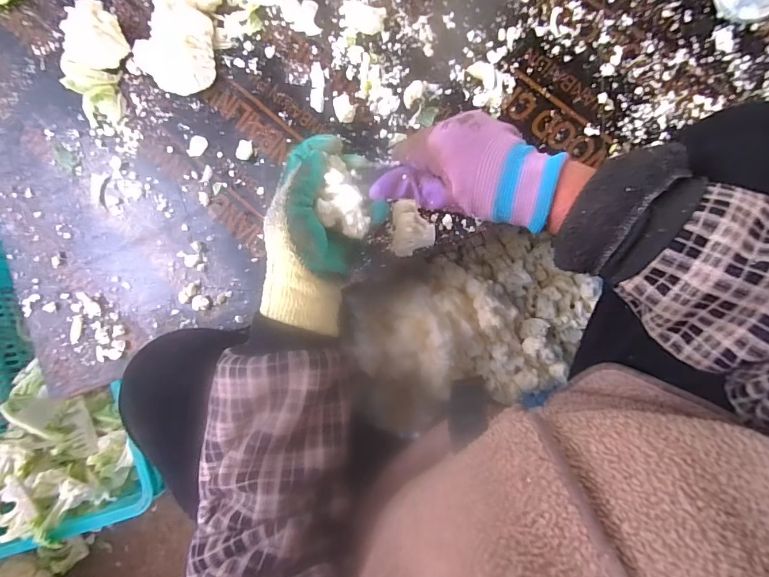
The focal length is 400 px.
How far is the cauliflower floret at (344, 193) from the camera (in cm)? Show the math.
Opposite edges: (338, 155), (339, 233)
Actual size ≈ 6.9 cm
Size in the image = √((339 − 338)² + (233 − 155)²) = 78 px
Depth = focal length × actual size / size in the image = 400 × 6.9 / 78 = 35.4 cm
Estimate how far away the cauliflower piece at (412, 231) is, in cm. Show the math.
Opposite edges: (410, 199), (410, 256)
Actual size ≈ 5.7 cm
Size in the image = 256 − 199 = 57 px
Depth = focal length × actual size / size in the image = 400 × 5.7 / 57 = 40.0 cm
